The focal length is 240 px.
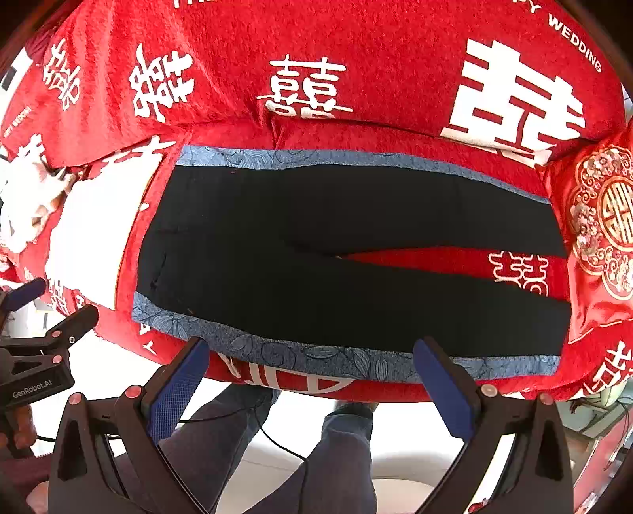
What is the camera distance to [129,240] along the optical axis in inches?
15.62

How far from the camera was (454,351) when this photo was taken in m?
0.294

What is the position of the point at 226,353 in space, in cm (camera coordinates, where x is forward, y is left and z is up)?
(34.8, 12.9, -13.1)

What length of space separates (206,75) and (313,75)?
205 mm

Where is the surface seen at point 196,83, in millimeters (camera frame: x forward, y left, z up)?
(335, 224, 366)

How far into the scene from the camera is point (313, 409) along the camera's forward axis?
772 mm

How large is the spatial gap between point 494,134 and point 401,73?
22.4 centimetres

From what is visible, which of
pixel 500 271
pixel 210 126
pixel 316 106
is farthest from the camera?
pixel 210 126

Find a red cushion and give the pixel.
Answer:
(601, 222)

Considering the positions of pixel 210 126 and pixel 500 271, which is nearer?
pixel 500 271

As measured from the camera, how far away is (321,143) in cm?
42.5

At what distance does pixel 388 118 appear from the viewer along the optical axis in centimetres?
36.8

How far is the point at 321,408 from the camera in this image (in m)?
0.768

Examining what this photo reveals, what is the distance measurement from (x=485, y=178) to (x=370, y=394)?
43.7cm

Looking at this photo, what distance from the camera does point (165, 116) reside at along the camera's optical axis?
39.6cm

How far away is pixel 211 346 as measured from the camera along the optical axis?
351mm

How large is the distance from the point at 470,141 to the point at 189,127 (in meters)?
0.631

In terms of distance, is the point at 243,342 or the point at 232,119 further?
the point at 232,119
